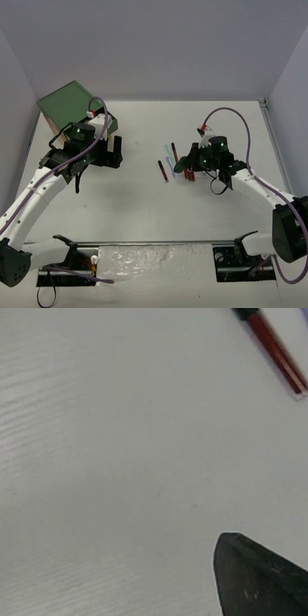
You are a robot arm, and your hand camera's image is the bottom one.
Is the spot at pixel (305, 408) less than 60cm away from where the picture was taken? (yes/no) yes
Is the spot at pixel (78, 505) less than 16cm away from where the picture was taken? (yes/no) no
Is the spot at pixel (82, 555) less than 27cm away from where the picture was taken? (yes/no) no
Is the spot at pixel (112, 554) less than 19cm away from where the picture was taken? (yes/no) no
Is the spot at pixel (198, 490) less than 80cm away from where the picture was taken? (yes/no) yes
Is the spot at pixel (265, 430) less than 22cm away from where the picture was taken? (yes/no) no
